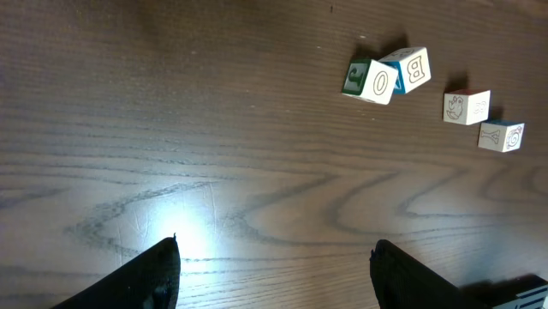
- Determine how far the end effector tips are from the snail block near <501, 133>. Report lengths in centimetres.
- 33.7 cm.
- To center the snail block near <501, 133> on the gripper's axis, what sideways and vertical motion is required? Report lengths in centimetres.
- Right 25.3 cm, then down 4.2 cm.
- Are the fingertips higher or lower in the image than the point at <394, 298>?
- Higher.
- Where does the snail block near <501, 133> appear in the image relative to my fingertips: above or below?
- Above.
